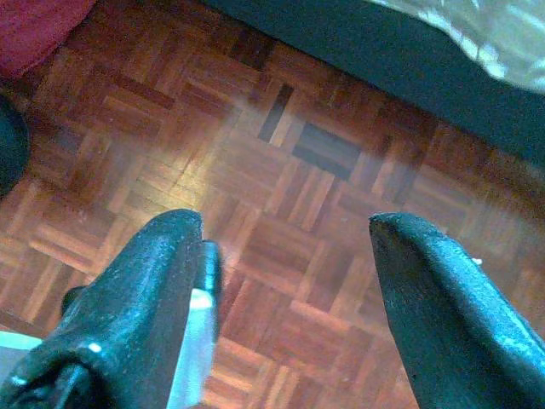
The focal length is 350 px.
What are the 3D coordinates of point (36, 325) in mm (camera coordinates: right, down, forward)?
(-445, 234, 650)

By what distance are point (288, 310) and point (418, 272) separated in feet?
2.001

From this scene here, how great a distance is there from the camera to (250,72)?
0.640 metres

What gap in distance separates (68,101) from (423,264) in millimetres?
731

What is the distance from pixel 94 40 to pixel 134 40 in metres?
0.073

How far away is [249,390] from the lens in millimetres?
660

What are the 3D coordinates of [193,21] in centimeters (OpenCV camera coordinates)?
(-14.5, -33.8, 63.8)

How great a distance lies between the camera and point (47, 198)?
642 millimetres

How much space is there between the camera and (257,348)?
654 mm

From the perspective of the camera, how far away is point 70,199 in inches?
25.26

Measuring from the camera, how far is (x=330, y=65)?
65.2cm

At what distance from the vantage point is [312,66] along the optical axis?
2.108ft

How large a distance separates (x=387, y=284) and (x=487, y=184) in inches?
27.27

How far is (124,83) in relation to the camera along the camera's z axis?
64.0 centimetres

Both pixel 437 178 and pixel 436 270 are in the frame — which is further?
pixel 437 178

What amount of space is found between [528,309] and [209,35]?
81.6 centimetres

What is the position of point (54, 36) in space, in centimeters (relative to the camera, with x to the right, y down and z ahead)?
(-38.8, -29.8, 61.1)

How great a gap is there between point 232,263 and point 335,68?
41.9 cm

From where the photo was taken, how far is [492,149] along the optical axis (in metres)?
0.655

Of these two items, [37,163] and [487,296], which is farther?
[37,163]

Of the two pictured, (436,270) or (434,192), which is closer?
(436,270)
